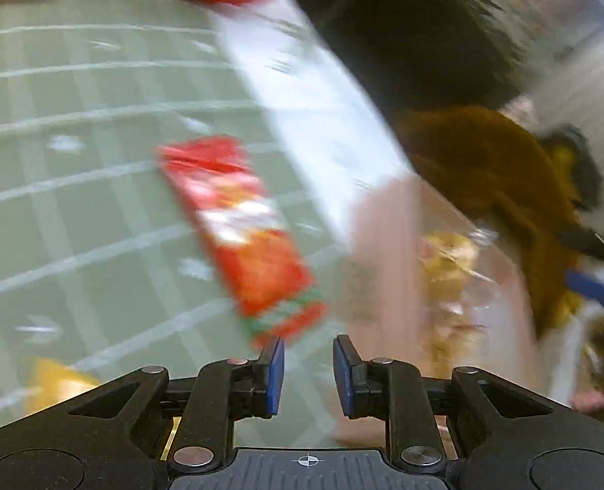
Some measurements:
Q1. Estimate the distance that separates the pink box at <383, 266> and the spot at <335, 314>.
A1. 4.7 centimetres

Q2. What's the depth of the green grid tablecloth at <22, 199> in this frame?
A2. 15.6 centimetres

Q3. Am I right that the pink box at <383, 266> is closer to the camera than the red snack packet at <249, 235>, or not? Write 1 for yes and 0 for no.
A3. 0

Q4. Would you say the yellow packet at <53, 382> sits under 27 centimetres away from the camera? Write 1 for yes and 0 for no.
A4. 1

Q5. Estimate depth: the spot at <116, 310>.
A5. 16.8 centimetres

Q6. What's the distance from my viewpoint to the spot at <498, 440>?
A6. 5.9 centimetres

